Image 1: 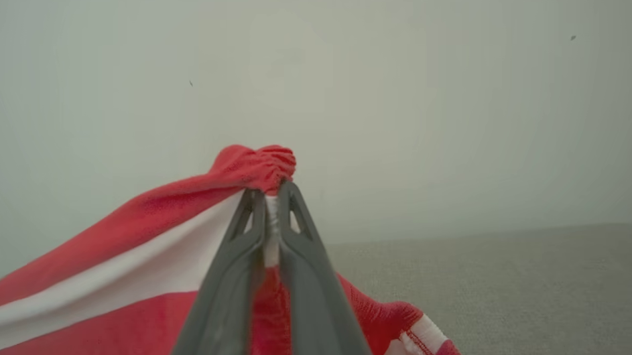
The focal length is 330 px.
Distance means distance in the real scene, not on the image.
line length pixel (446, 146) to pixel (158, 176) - 50.0 cm
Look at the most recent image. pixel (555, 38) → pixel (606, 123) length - 14.7 cm
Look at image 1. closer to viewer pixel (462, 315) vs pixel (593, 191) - Pixel (462, 315)
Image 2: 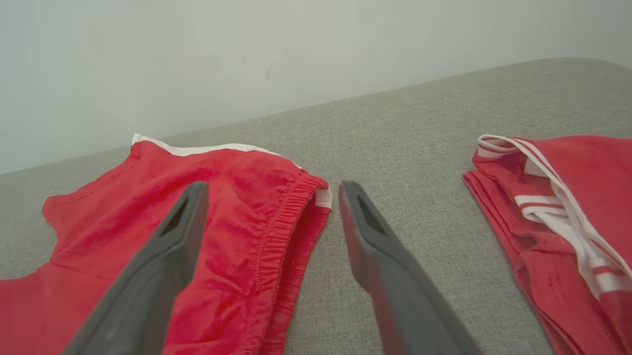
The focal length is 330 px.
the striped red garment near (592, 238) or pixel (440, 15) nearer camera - The striped red garment near (592, 238)
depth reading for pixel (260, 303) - 17.6 cm
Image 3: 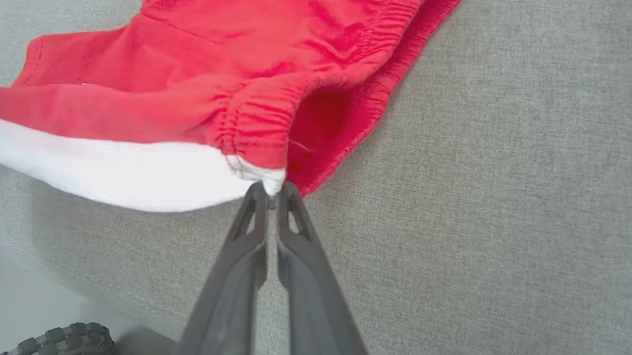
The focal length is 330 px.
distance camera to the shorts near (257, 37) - 20.4 cm
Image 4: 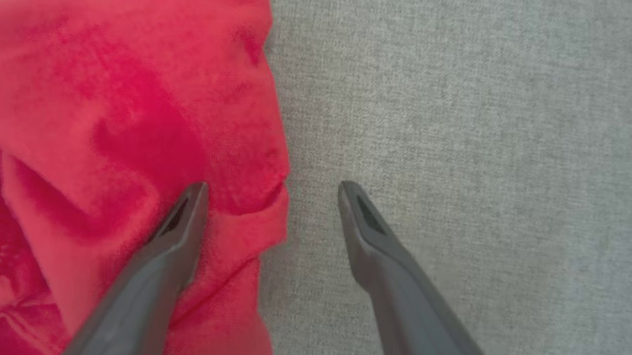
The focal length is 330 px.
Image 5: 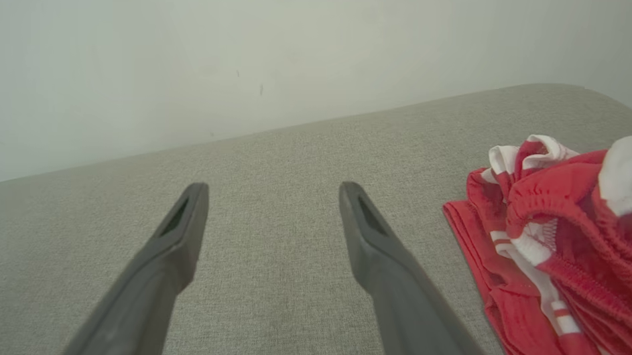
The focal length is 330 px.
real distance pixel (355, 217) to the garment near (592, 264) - 15.5 cm
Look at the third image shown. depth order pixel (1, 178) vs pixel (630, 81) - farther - Pixel (1, 178)
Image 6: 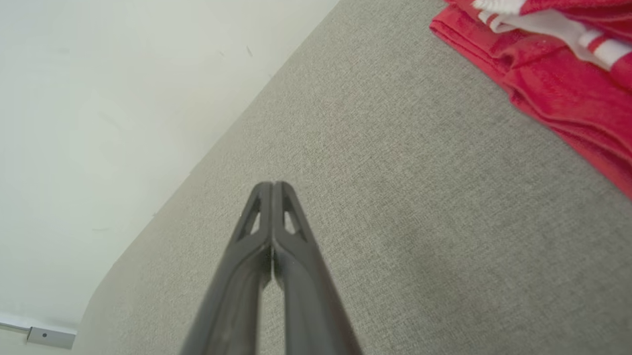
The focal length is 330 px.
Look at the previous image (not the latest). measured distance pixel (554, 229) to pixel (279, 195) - 20.2 cm
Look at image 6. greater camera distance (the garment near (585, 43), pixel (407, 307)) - Pixel (407, 307)
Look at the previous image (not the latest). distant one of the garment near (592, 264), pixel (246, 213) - Pixel (246, 213)
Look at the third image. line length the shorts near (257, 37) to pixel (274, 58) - 2.6 cm
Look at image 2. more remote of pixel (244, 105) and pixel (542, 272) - Pixel (244, 105)
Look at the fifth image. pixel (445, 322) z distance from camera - 6.5 cm
